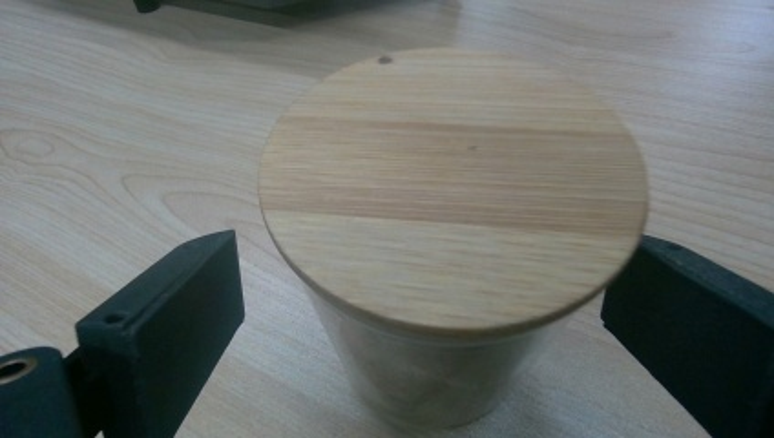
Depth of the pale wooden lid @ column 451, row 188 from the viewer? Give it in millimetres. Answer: About 64 millimetres from the camera.
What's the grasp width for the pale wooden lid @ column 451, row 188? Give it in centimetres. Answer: Maybe 6 centimetres.
